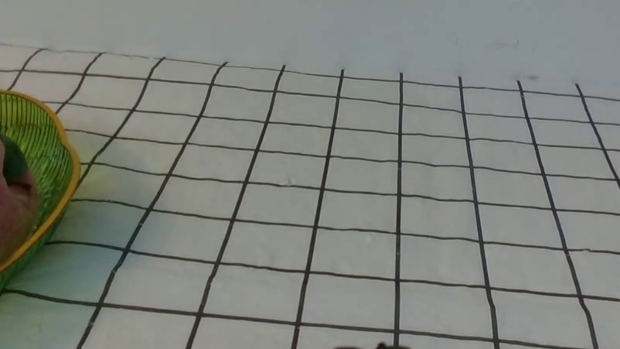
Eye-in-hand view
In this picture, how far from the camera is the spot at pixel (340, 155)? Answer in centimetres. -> Roughly 50.6 centimetres from the viewpoint.
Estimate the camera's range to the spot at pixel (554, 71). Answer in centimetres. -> That's 61.1 centimetres.
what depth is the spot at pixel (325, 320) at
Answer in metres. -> Somewhere near 0.370 metres.
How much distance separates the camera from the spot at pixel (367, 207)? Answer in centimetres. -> Looks like 45.6 centimetres.
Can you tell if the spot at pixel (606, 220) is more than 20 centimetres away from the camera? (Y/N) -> Y.
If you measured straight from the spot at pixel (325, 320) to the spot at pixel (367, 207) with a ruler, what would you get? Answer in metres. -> About 0.107 metres.
